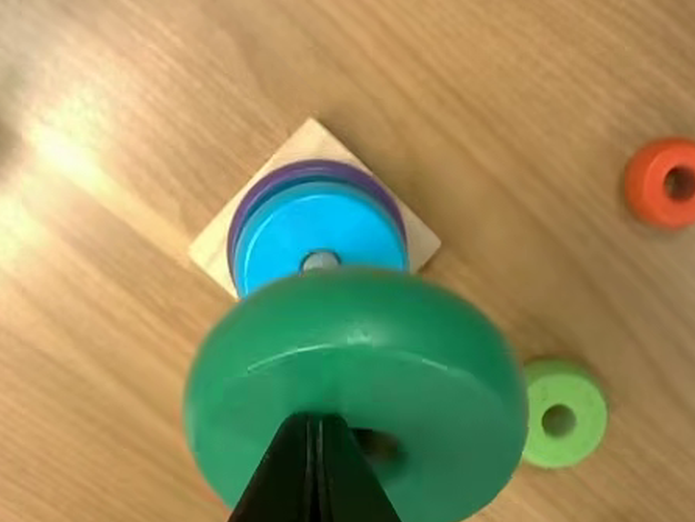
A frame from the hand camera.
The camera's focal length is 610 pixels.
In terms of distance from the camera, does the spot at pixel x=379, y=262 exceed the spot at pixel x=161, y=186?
No.
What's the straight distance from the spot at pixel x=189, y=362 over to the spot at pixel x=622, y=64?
10.1 inches.
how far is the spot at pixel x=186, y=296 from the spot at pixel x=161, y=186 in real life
2.2 inches.
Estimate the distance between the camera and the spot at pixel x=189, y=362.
11.7 inches.
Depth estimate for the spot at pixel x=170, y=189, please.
11.1 inches.
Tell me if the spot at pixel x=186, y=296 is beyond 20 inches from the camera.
No.
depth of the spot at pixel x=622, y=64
11.6 inches.
